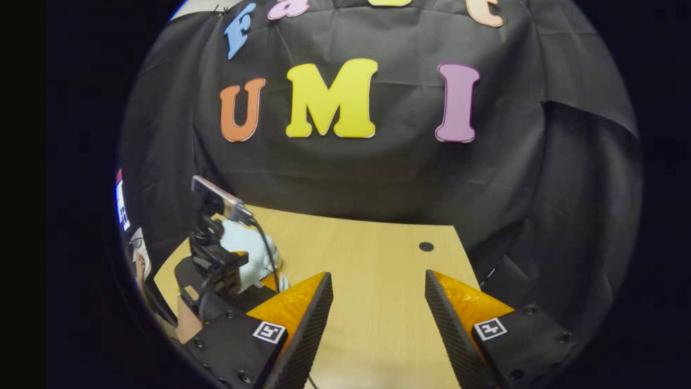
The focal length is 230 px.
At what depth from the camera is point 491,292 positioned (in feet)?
3.079

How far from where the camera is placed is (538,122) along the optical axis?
24.85 inches

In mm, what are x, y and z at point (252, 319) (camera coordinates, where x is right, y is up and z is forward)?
(-45, -63, 82)

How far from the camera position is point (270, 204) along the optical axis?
1.028 metres

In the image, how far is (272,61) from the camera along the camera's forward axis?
0.772 meters

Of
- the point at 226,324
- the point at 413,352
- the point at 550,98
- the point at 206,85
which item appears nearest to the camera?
the point at 226,324

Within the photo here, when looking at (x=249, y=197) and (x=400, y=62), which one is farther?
(x=249, y=197)

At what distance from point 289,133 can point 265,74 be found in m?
0.336

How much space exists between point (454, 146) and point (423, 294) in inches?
22.20

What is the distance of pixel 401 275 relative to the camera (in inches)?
24.00

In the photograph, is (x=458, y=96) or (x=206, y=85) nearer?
(x=458, y=96)

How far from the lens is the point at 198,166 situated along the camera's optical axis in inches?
42.09

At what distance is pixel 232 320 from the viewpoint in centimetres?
7.9

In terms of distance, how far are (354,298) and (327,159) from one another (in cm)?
54.7

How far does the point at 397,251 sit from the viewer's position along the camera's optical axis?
2.359 ft

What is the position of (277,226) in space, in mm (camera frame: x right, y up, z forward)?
(-282, -146, 891)

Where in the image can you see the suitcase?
(239, 246)

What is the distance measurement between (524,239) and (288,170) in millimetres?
1126
